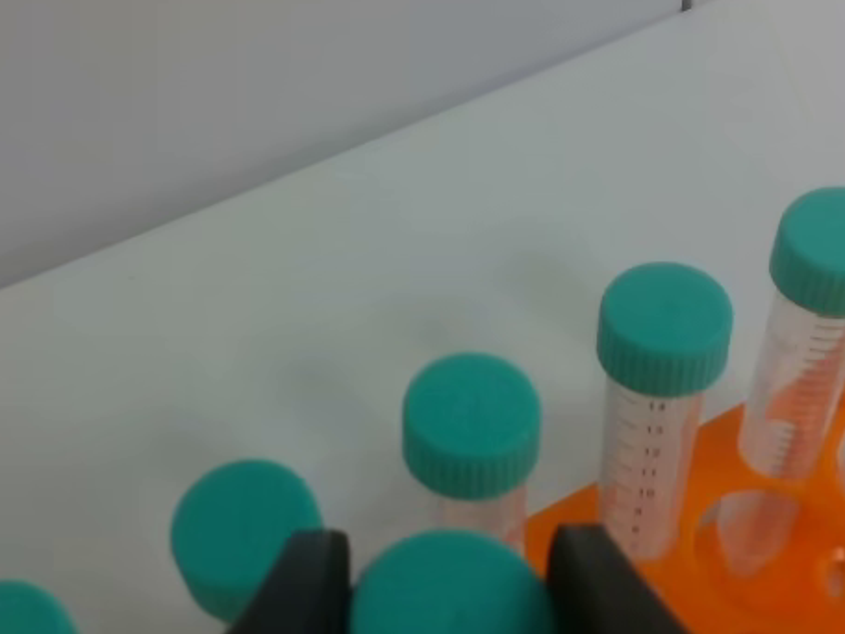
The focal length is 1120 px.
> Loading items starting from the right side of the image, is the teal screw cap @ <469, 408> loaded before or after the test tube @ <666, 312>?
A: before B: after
B: after
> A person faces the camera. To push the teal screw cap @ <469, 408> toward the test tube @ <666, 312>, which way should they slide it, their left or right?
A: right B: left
B: left
